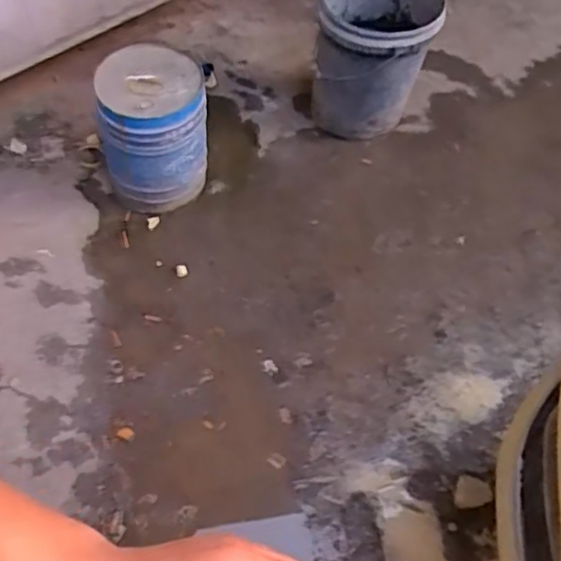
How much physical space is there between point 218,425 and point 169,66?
898 mm

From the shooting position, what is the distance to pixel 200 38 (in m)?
2.288

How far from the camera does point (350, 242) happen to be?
1.763 meters

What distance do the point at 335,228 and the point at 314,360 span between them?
43.5 centimetres

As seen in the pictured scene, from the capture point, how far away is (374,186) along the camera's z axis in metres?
1.885

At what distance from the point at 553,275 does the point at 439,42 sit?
100.3 centimetres

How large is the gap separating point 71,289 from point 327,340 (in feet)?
2.159

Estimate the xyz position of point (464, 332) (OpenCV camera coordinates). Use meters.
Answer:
(0.450, 0.128, 1.645)

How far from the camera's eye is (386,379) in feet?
5.002

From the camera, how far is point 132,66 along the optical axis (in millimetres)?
1544

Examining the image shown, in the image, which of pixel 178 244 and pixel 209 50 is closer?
pixel 178 244

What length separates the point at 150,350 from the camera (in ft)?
4.987

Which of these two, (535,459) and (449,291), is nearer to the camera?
(535,459)

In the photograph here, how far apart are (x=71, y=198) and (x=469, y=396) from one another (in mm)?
1158

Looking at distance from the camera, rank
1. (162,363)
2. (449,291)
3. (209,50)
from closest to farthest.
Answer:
(162,363)
(449,291)
(209,50)

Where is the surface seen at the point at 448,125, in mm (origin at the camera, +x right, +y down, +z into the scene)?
(512, -481, 2042)

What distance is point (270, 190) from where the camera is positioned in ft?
6.146

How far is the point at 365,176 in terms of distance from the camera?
1.904 meters

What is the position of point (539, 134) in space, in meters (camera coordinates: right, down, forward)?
(0.793, -0.457, 2.087)

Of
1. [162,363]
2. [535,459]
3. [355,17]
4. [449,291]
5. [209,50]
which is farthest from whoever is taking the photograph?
[209,50]

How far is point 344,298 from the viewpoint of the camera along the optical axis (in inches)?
64.29

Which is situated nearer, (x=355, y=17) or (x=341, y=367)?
(x=341, y=367)

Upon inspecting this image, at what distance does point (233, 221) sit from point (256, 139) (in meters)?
0.321
